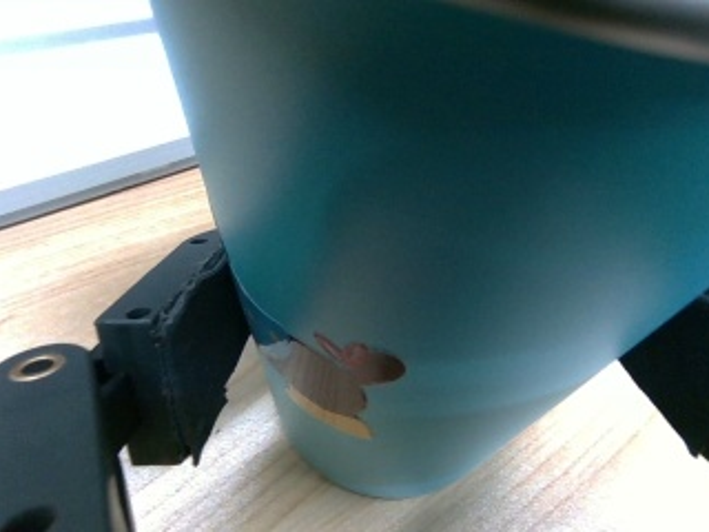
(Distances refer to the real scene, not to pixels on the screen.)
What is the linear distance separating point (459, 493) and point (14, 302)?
12.5 cm

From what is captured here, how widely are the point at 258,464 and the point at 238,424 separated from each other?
11mm

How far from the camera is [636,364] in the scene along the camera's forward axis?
88mm

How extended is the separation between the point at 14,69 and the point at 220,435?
166 millimetres

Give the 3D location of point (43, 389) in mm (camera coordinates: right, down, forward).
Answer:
(-40, 16, 64)

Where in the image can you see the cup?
[501, 209]

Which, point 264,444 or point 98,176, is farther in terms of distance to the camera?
point 98,176

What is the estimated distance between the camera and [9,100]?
177mm

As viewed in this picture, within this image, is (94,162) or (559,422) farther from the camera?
(94,162)

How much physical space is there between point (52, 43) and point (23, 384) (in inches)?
7.56

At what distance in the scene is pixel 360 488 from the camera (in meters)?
0.10

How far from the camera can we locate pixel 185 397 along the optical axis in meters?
0.08

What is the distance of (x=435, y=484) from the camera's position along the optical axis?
104mm

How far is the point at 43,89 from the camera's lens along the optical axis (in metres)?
0.18

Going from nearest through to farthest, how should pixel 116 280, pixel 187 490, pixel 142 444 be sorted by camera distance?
1. pixel 142 444
2. pixel 187 490
3. pixel 116 280

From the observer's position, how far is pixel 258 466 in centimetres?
11.1

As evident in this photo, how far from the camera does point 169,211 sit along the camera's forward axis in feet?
0.53

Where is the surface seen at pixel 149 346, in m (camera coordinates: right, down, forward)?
(-0.029, 0.012, 0.071)
